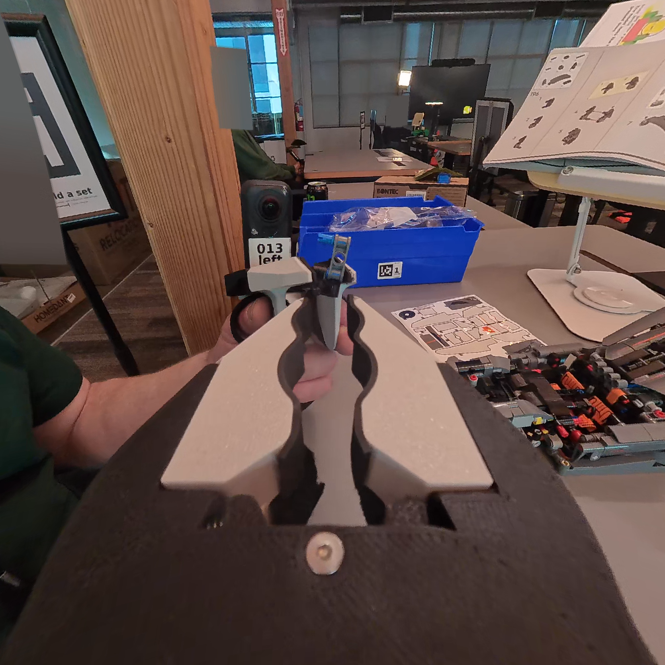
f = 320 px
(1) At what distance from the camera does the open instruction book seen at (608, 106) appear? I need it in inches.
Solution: 16.8 inches
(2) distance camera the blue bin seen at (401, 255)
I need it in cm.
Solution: 52.0 centimetres
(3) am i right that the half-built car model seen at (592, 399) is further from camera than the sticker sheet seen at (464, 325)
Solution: no
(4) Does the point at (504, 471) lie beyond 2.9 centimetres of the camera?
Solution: yes
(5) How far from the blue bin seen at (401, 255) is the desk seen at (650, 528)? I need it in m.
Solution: 0.407 metres
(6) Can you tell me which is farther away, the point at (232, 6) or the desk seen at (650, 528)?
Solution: the point at (232, 6)
